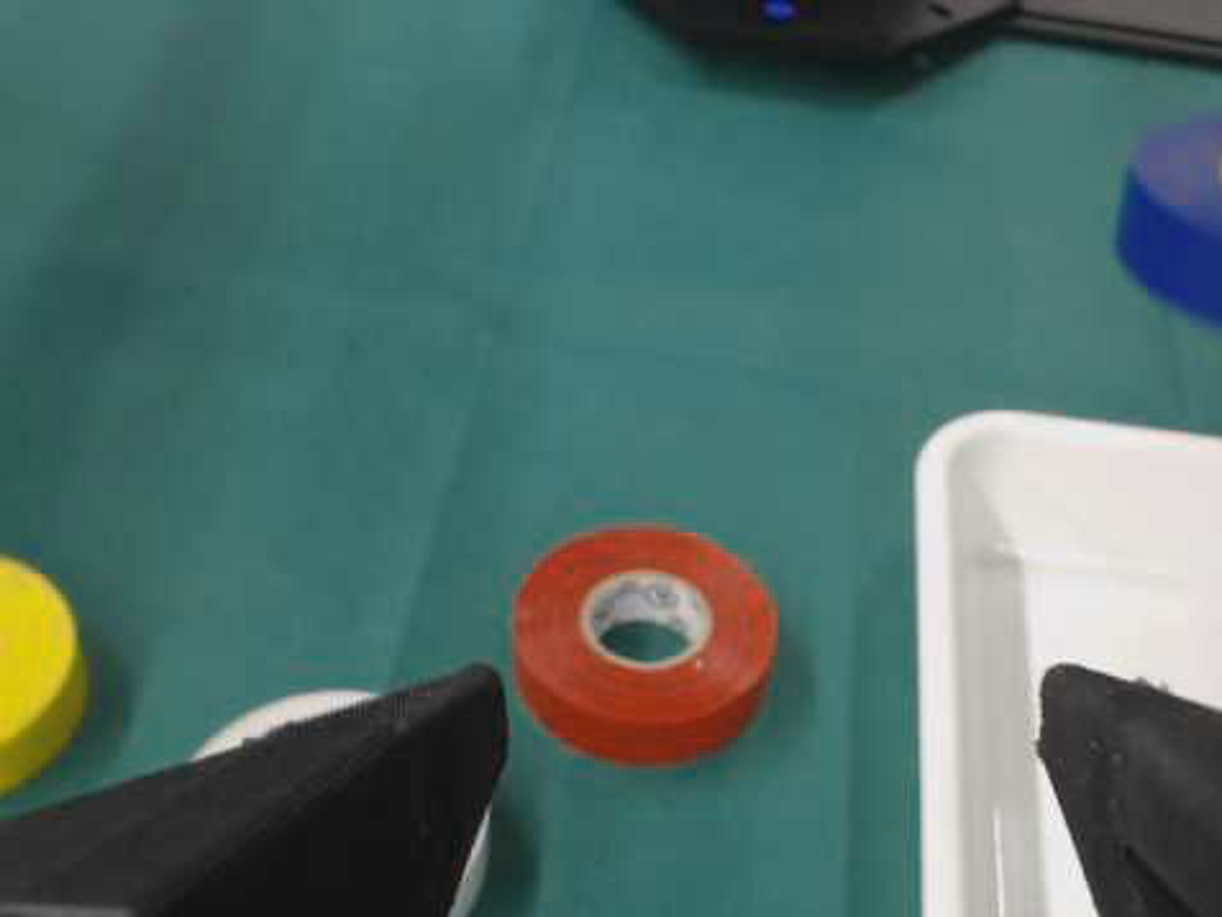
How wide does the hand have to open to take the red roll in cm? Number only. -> 7.0
